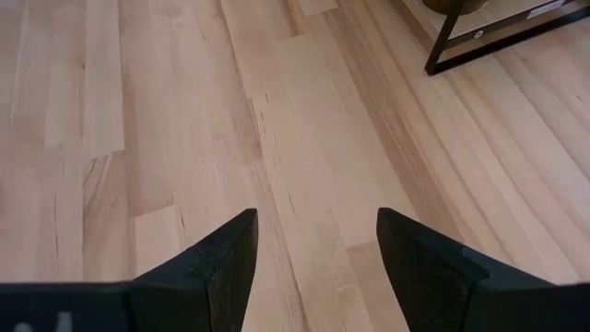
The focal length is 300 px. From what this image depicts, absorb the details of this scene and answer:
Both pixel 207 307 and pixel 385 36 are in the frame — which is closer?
pixel 207 307

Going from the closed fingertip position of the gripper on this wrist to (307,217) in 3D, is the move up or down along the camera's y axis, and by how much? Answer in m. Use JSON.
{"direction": "down", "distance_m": 0.024}

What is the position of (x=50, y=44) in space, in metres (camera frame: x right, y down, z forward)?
(-0.322, -0.163, 0.393)

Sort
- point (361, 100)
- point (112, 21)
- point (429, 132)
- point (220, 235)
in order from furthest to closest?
point (112, 21) → point (361, 100) → point (429, 132) → point (220, 235)

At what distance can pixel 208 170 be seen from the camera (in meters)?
0.292

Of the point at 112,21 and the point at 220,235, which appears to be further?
the point at 112,21

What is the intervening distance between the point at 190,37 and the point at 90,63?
129mm

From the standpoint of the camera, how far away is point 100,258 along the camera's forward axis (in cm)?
26.9

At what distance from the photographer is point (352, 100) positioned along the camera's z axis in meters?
0.304

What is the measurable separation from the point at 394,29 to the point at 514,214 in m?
0.226

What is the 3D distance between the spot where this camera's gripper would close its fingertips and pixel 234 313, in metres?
0.045

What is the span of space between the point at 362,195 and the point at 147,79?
27.6 cm

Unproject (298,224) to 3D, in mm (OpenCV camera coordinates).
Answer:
(4, 49, 261)

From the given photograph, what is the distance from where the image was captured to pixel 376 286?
23.4 cm

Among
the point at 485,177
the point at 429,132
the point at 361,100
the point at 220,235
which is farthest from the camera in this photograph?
the point at 361,100

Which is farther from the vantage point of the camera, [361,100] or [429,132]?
[361,100]

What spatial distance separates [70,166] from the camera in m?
0.312

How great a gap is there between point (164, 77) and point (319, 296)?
290 mm

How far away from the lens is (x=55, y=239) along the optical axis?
28.1cm

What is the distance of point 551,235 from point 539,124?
10.2 centimetres

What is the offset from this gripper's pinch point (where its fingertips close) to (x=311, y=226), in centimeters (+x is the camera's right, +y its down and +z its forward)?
(0.5, 3.2, 15.0)

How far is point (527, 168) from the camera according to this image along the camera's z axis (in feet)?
0.841

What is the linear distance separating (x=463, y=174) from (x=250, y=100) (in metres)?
0.218

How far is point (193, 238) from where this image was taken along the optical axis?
0.266 metres

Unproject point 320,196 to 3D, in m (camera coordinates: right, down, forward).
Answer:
(0.024, 0.026, 0.268)

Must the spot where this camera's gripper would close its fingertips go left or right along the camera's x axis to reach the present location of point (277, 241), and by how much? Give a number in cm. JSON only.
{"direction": "left", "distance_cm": 2.4}

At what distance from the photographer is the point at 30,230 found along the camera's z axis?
28.8 centimetres
